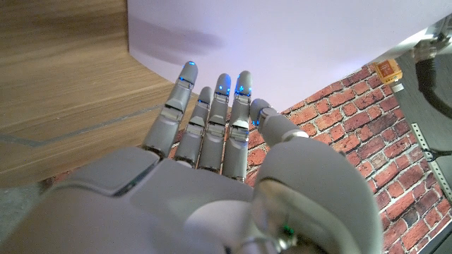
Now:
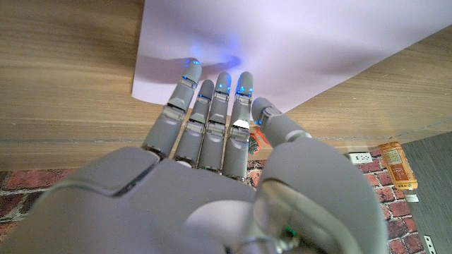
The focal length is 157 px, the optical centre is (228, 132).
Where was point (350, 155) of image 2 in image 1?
hidden
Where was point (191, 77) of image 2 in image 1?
moved
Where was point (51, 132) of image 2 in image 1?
[87, 118]
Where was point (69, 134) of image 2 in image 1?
[101, 117]
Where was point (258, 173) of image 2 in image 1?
hidden
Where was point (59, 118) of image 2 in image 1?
[93, 101]
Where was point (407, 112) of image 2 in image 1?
out of view
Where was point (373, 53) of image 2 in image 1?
out of view
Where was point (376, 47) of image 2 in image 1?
out of view
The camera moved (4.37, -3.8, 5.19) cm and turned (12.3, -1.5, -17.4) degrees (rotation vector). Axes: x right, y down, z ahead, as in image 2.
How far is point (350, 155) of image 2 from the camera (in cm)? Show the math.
In image 1: hidden, so can't triangulate
Depth ≈ 75.0 cm
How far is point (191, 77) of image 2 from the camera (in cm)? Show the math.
In image 1: it moved, so can't triangulate
Depth ≈ 13.3 cm
